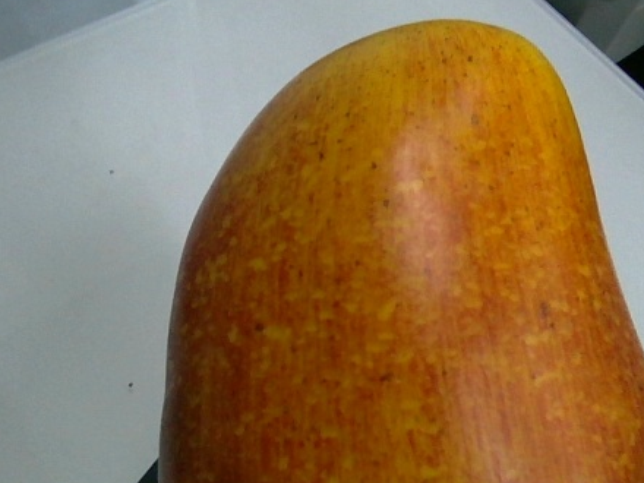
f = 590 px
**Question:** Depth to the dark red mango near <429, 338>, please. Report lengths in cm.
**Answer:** 5.6

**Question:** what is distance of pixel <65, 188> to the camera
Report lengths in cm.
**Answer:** 22.1

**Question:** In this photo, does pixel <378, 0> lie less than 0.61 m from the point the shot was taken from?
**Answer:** Yes.

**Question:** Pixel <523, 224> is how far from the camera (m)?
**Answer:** 0.063

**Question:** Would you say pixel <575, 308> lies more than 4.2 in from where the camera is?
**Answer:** No.

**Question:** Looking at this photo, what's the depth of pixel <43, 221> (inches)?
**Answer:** 8.4

